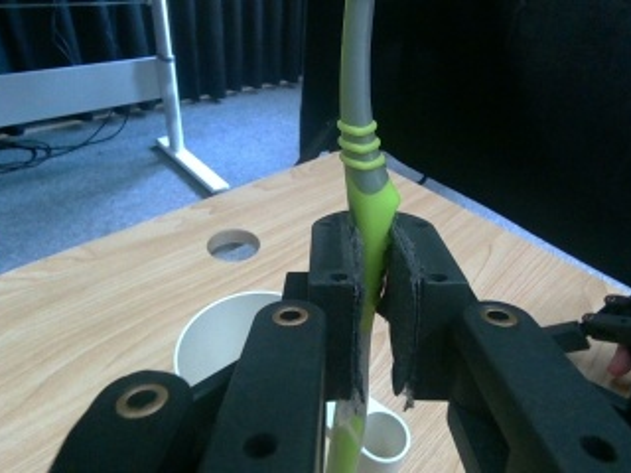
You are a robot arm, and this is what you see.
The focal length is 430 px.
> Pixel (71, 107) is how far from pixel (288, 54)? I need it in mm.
1422 mm
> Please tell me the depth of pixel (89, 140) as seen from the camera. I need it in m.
1.862 m
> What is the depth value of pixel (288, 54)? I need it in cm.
255.5 cm
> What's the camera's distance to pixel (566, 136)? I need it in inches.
38.4 in
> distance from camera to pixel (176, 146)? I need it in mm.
1736 mm
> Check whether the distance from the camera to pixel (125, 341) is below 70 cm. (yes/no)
Yes
